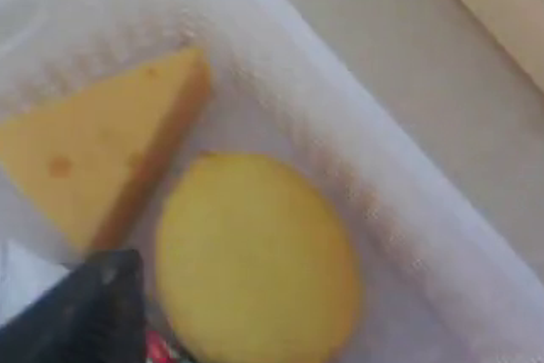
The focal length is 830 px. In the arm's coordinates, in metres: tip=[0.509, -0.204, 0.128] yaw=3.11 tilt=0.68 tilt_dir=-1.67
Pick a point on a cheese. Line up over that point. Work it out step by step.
Cheese: pixel (92, 153)
Spot straight below the gripper: (337, 334)
Error right in the image ~ -0.072 m
Error up in the image ~ 0.051 m
Image right, in the arm's axes = (cos(yaw), sin(yaw)) = (cos(3.11), sin(3.11)) = (-1.000, 0.032)
Image up, in the arm's axes = (-sin(yaw), cos(yaw)) = (-0.032, -1.000)
Move = error right * image right + error up * image up = -0.072 * (-1.000, 0.032) + 0.051 * (-0.032, -1.000) = (0.070, -0.053) m
Target = tip + move = (0.509, -0.204) + (0.070, -0.053) = (0.579, -0.257) m
Distance to move = sqrt(0.070**2 + (-0.053)**2) = 0.088 m
Lined up before the move (within 0.02 m)? 0.088 >= 0.02, so no
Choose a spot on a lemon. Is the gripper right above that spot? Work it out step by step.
Lemon: pixel (258, 265)
Spot straight below the gripper: (337, 334)
Error right in the image ~ -0.022 m
Error up in the image ~ 0.016 m
Image right, in the arm's axes = (cos(yaw), sin(yaw)) = (cos(3.11), sin(3.11)) = (-1.000, 0.032)
Image up, in the arm's axes = (-sin(yaw), cos(yaw)) = (-0.032, -1.000)
Move = error right * image right + error up * image up = -0.022 * (-1.000, 0.032) + 0.016 * (-0.032, -1.000) = (0.021, -0.017) m
Target = tip + move = (0.509, -0.204) + (0.021, -0.017) = (0.530, -0.221) m
Distance to move = sqrt(0.021**2 + (-0.017)**2) = 0.027 m
Lined up (within 0.02 m)? 0.027 >= 0.02, so no
